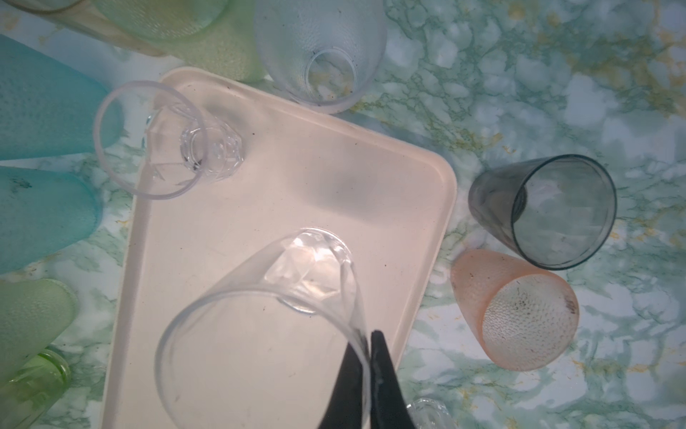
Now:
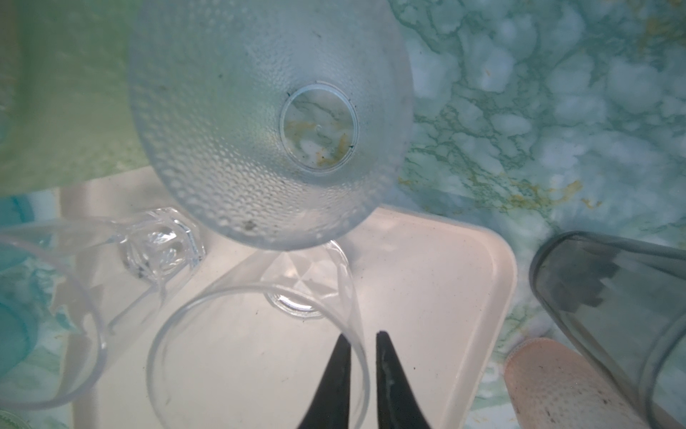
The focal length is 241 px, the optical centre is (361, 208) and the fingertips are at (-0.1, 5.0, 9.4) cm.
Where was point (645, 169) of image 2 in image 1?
[542, 130]
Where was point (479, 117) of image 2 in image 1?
[435, 83]
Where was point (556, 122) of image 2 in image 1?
[484, 92]
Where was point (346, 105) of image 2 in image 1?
[350, 64]
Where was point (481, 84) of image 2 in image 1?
[437, 61]
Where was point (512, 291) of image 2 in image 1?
[453, 204]
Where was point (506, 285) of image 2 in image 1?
[450, 200]
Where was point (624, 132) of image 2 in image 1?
[528, 103]
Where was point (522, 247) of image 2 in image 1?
[463, 177]
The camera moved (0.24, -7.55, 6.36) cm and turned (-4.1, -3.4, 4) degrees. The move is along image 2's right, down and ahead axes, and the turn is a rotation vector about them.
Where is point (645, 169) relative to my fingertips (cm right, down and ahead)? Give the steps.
In image 1: (542, 130)
Lens distortion: small
With the camera's turn undone = (542, 130) rotated by (4.1, 3.4, -4) degrees = (564, 92)
Shift in x = 564 - 645 = -81 px
Pixels from centre = 564 - 361 = 203 px
Depth = (focal length × move right - pixels from centre × move ahead) / shift = (241 × 0.24 - 203 × 6.36) / (-81) = (57.84 - 1291.08) / (-81) = -1233.24 / (-81) = 15.2 cm
Right of the camera ≈ 18.0 cm
Down from the camera ≈ -2.3 cm
From the fingertips = (right, down, depth) - fingertips = (18.0, -2.3, 15.2) - (-0.1, 5.0, 9.4) = (18.1, -7.3, 5.8) cm
Between the fingers? no
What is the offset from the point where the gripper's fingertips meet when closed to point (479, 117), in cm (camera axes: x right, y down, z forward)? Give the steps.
In image 1: (435, 83)
Lens distortion: small, but non-square pixels can throw off triangulation
Depth by eye ≈ 14.0 cm
Right of the camera ≈ 6.8 cm
Down from the camera ≈ -4.9 cm
From the fingertips = (right, down, depth) - fingertips = (6.8, -4.9, 14.0) - (-0.1, 5.0, 9.4) = (6.9, -9.9, 4.6) cm
Between the fingers? no
